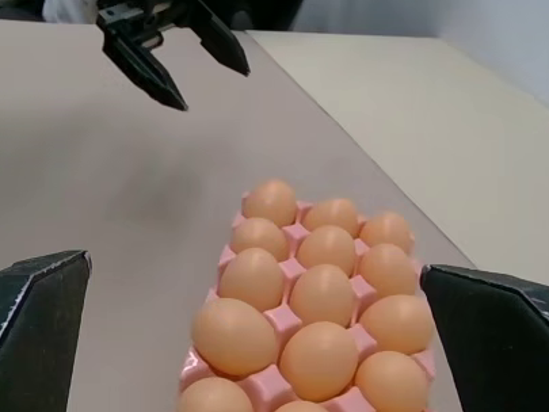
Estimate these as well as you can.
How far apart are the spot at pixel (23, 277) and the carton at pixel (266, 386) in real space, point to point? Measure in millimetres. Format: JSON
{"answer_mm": 218}

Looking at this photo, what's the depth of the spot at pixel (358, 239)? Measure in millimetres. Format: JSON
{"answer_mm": 409}

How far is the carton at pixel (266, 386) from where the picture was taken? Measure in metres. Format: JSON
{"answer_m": 0.27}

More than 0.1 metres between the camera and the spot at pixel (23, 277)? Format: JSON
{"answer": false}

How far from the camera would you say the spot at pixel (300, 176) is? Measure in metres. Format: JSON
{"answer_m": 0.52}

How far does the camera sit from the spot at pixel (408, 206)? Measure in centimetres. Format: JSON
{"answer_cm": 51}

